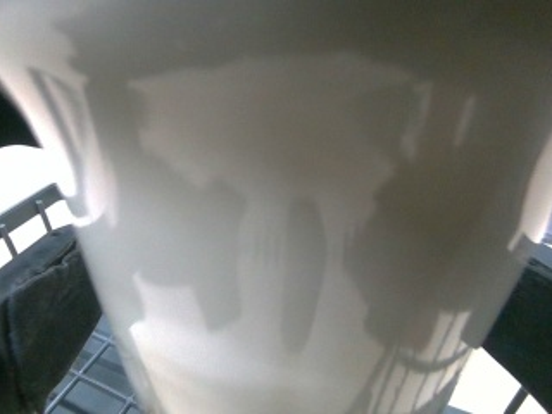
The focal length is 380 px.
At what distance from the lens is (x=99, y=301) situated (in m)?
0.080

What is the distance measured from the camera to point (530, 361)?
0.247ft

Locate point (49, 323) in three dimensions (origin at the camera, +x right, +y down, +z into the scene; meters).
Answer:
(-0.042, 0.022, 0.066)

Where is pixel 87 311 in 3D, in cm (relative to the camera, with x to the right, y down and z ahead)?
(-4.0, 2.2, 7.7)

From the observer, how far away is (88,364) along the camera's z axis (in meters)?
0.178

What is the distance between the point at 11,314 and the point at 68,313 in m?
0.014

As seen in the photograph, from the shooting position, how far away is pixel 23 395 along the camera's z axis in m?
0.059

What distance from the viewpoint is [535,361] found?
0.244 feet

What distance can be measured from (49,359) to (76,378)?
13.3cm

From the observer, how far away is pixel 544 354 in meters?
0.073

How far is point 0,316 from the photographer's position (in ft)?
0.181

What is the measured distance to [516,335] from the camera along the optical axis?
0.253ft

